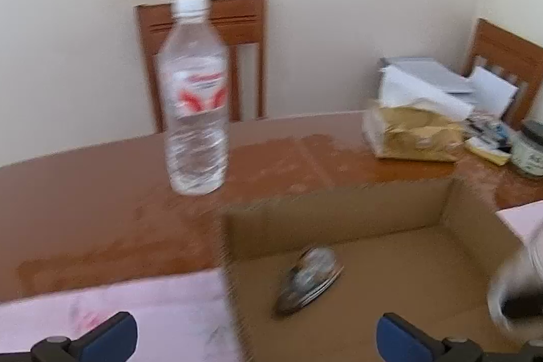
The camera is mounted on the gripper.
Set the gripper width for the correction tape dispenser: how wide is it in centimetres? Round it. Number only. 3
Where along the depth axis is the open cardboard box, counting from the camera in centimetres? Round it. Number only. 33
